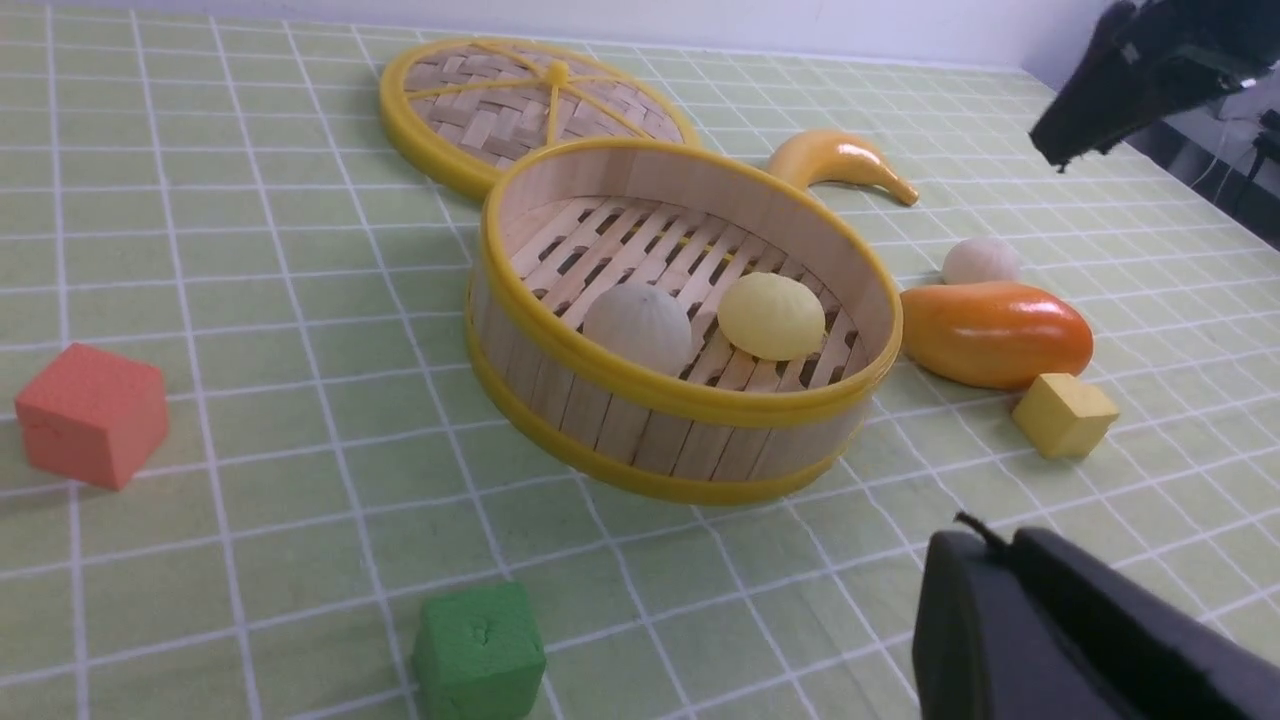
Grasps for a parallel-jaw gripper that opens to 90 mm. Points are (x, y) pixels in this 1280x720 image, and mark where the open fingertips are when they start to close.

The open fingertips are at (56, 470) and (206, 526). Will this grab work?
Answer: No

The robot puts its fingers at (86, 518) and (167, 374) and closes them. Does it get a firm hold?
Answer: Yes

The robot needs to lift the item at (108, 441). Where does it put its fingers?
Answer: [[52, 519], [171, 369]]

